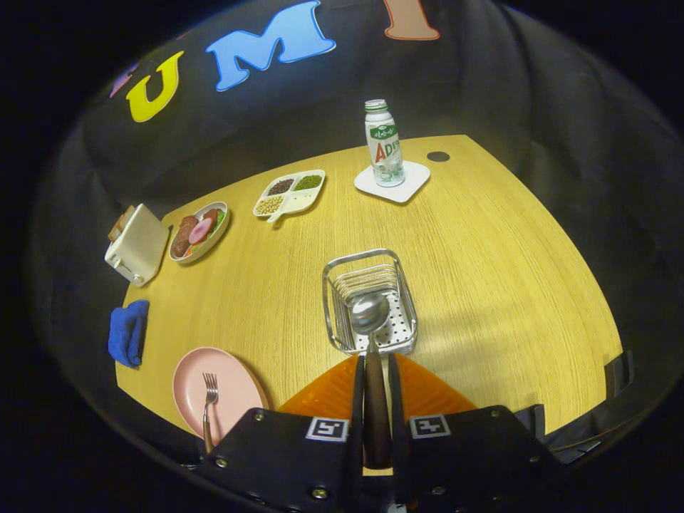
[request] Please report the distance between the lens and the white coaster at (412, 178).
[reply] 410 mm
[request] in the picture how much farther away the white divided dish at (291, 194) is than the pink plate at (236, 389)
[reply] 240 mm
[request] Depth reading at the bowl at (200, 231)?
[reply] 471 mm
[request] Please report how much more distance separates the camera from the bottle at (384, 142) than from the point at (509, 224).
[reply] 56 mm
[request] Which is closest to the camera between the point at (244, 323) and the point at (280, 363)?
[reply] the point at (280, 363)
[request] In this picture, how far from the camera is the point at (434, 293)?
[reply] 263 mm
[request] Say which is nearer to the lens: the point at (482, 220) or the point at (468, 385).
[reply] the point at (468, 385)
